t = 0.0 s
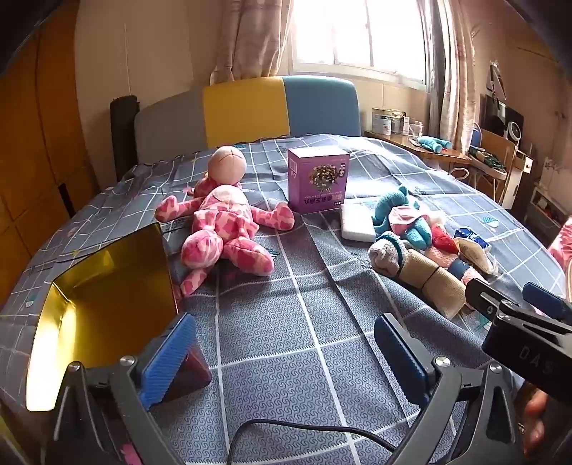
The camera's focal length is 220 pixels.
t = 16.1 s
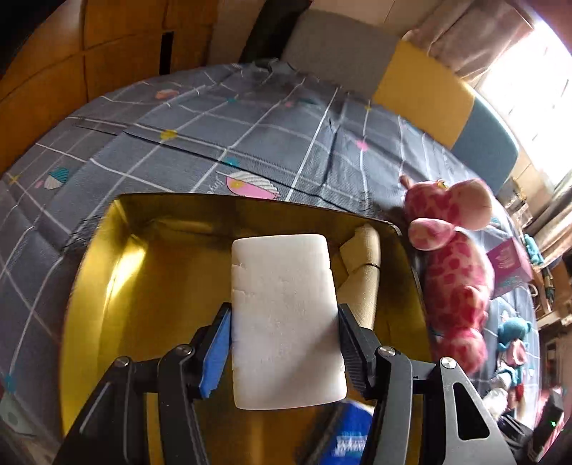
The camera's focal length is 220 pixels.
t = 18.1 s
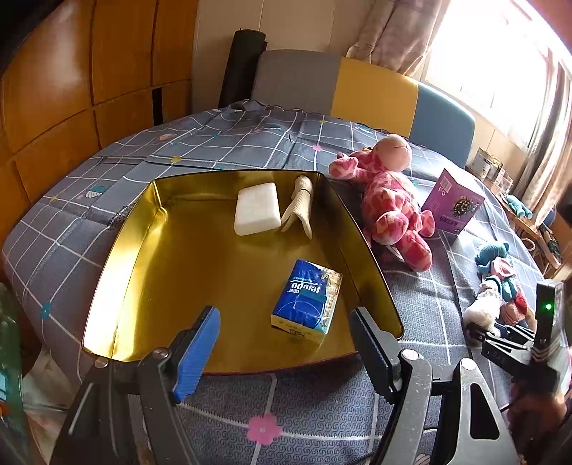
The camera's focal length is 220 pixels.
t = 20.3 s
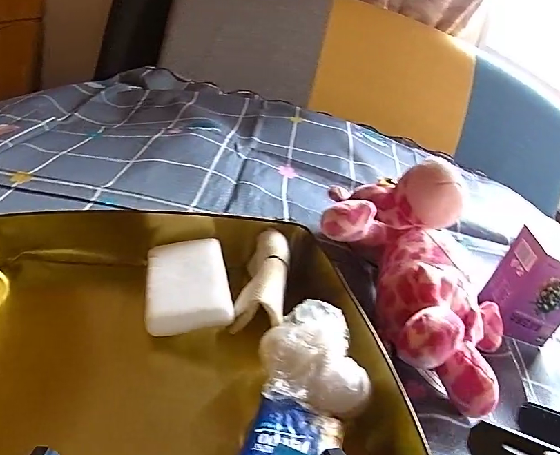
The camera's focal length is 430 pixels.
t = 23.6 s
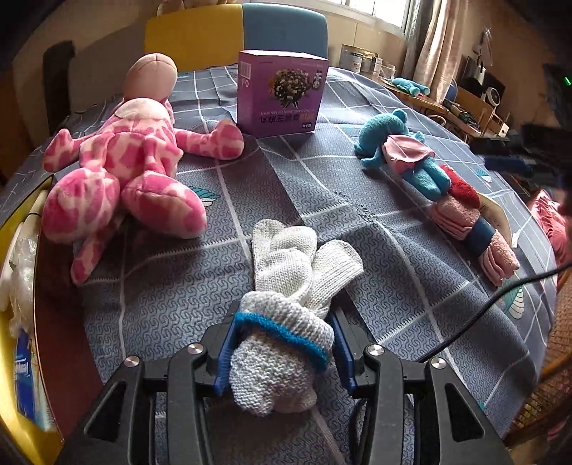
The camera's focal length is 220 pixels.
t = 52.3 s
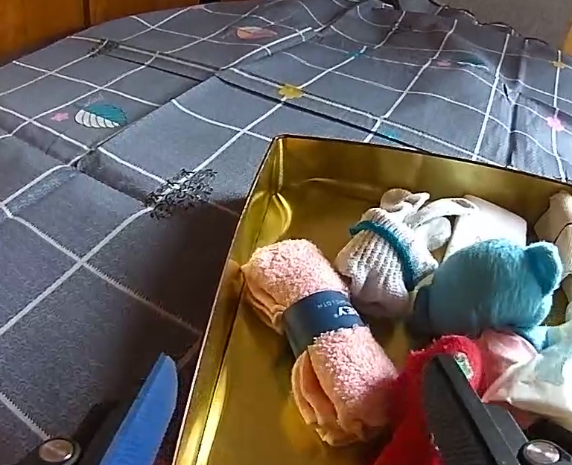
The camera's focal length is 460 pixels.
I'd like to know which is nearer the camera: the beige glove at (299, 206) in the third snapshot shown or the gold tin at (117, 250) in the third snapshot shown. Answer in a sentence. The gold tin is in front.
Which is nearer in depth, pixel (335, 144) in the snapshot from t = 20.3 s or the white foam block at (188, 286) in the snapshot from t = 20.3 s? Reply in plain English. The white foam block at (188, 286) in the snapshot from t = 20.3 s, by the look of it.
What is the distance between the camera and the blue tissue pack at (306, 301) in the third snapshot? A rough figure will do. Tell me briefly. About 19 centimetres.
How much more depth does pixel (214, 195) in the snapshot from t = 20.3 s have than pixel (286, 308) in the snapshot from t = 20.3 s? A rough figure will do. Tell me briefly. 15 centimetres behind.
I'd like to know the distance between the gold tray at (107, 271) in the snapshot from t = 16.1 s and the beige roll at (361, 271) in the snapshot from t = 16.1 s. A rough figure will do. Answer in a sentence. The distance is about 22 centimetres.
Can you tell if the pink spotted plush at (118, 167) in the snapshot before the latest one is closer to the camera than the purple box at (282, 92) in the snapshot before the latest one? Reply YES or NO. YES
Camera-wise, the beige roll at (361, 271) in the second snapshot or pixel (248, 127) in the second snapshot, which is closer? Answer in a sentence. It looks like the beige roll at (361, 271) in the second snapshot is nearer.
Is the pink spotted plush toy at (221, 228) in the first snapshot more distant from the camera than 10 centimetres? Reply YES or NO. YES
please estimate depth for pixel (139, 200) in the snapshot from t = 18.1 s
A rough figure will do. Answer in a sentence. The depth is 25 centimetres.
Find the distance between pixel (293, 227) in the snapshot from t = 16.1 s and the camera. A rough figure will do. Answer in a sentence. It's about 20 centimetres away.
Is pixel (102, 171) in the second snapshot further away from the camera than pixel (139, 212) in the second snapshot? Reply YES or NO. YES
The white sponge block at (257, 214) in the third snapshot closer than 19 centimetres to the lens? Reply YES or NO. NO
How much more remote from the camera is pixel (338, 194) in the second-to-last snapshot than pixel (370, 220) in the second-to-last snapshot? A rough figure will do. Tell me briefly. About 5 centimetres further away.
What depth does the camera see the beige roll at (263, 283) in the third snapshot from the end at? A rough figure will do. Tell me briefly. 30 centimetres.
